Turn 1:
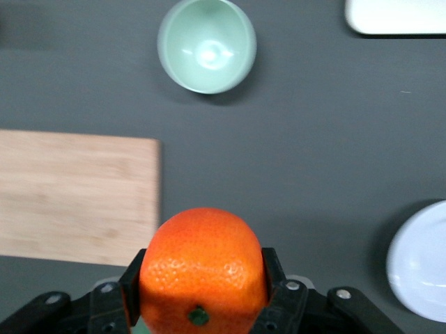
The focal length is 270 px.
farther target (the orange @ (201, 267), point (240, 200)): Point (240, 200)
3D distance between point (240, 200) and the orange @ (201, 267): 0.361 m
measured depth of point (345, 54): 0.429 m
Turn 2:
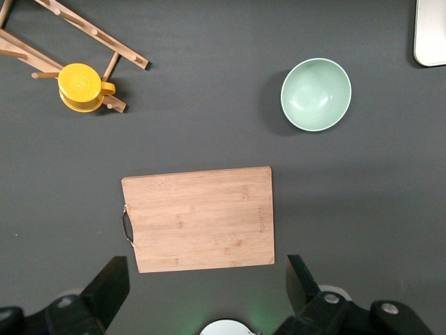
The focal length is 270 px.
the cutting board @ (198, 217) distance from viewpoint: 0.612 m
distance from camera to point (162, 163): 0.594 m
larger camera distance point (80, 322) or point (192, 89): Point (192, 89)
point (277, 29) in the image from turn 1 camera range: 0.429 m
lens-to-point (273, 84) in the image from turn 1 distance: 0.442 m
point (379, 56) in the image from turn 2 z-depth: 0.541 m
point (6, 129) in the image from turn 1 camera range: 0.483 m
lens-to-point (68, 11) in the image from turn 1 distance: 0.446 m
